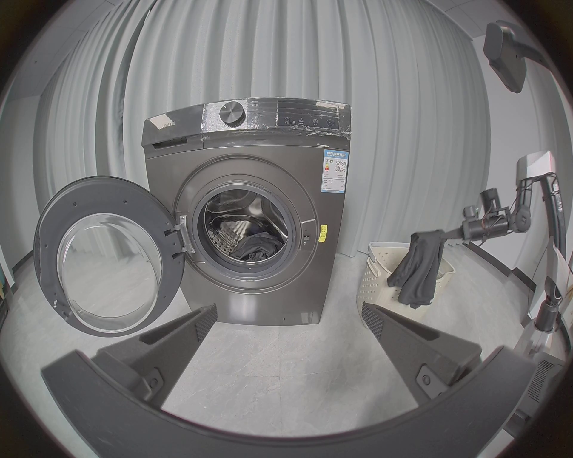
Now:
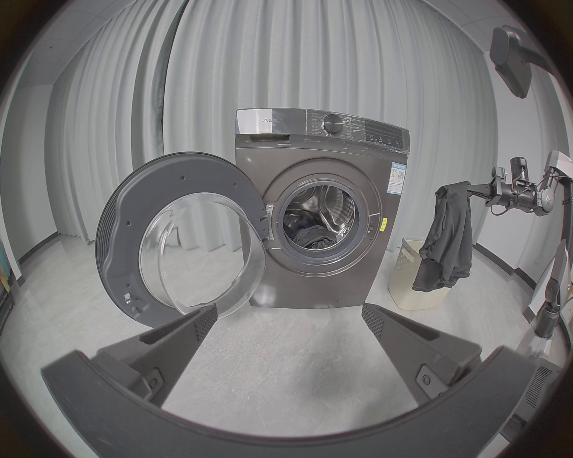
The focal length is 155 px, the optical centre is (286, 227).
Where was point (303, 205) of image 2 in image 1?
[249, 209]
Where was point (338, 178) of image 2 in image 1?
[251, 178]
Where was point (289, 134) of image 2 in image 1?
[185, 136]
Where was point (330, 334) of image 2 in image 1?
[273, 356]
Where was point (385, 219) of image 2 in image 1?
[324, 226]
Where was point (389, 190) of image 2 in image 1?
[325, 188]
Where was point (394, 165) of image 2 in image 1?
[328, 153]
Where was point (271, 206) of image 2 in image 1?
[184, 217]
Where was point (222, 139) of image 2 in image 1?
hidden
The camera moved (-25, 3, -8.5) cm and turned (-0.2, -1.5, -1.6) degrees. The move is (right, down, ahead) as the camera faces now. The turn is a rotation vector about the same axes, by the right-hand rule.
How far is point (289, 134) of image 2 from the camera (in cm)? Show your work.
Same point in image 1: (185, 136)
Lens distortion: too large to triangulate
Estimated depth ≈ 41.1 cm
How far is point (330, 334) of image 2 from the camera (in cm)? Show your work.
Same point in image 1: (273, 356)
Lens distortion: too large to triangulate
Estimated depth ≈ 59.2 cm
